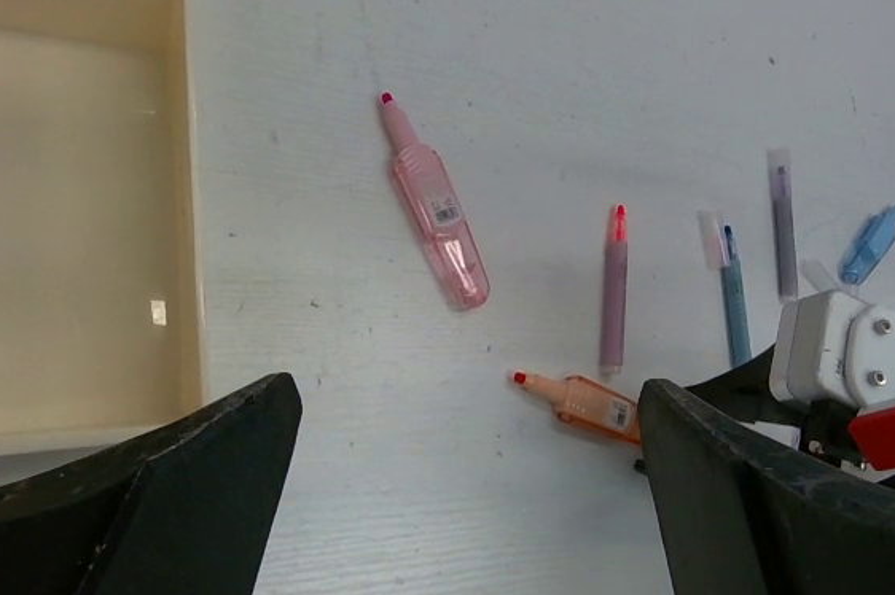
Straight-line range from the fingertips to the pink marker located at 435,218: 18.3 centimetres.
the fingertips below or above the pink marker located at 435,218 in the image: Below.
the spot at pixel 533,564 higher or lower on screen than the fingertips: Lower.
